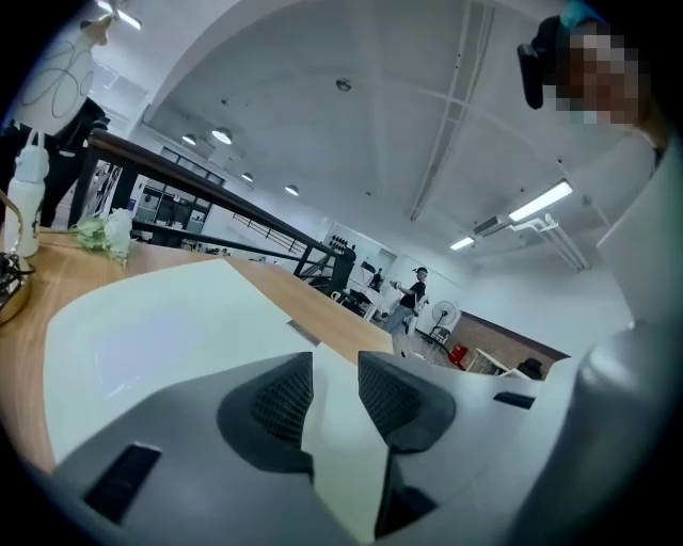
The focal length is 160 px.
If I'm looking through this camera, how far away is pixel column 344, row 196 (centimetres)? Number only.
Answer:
565
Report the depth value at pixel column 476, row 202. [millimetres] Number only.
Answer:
2738
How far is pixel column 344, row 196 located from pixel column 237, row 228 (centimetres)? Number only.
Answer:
543
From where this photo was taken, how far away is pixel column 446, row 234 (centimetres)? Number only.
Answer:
479
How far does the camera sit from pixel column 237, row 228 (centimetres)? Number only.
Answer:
705
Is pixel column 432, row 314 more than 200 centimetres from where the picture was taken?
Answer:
yes
